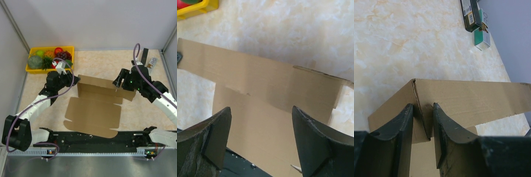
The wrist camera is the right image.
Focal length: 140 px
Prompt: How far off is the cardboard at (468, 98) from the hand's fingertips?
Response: 72 millimeters

